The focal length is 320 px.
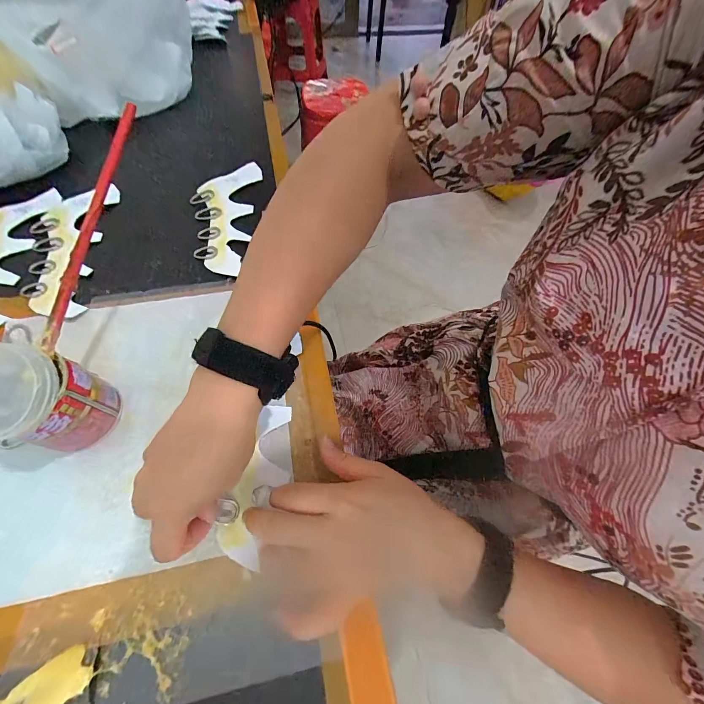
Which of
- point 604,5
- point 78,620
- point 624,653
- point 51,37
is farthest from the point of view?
point 51,37

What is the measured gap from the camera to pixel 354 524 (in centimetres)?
20.7

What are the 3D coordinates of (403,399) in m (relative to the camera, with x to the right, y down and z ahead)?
(0.070, 0.065, 0.445)

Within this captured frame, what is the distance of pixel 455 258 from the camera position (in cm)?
140.9

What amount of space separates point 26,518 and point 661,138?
47.1 cm

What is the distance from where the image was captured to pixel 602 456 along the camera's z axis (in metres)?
0.19

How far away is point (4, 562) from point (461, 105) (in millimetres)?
436

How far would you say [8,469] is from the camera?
10.65 inches

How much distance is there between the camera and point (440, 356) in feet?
1.31

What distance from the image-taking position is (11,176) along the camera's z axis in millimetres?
420

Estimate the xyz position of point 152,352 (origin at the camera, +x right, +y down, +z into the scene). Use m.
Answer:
(-0.205, 0.001, 0.333)

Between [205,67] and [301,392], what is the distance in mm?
715

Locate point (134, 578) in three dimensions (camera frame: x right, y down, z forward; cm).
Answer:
(-16.1, 16.7, 23.9)

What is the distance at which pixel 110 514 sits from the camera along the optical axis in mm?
259

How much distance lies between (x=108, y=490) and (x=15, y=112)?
0.51 meters

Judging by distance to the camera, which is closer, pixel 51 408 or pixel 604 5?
pixel 604 5

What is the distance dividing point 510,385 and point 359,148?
193 millimetres

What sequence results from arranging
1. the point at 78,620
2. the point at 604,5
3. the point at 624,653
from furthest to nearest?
the point at 78,620 > the point at 624,653 > the point at 604,5

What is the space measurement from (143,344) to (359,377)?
0.26m

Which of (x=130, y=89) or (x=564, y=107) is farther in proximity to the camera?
(x=130, y=89)

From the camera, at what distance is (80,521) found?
0.841 ft

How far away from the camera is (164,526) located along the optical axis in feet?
0.66

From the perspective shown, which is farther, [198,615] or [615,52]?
[198,615]
